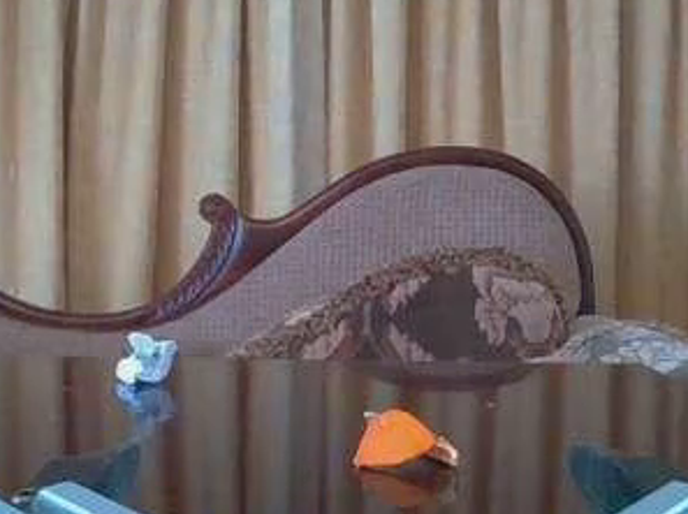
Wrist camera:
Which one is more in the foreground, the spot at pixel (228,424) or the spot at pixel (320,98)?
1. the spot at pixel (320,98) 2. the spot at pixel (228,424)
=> 2
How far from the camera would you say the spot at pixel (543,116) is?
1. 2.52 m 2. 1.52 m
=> 1
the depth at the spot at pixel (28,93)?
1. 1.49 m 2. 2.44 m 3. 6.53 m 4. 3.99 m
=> 2
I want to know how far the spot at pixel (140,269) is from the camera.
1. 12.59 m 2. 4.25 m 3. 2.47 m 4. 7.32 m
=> 3
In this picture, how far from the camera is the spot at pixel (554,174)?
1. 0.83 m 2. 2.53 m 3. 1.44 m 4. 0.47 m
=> 2
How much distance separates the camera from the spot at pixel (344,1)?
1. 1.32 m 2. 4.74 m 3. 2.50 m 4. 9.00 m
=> 3
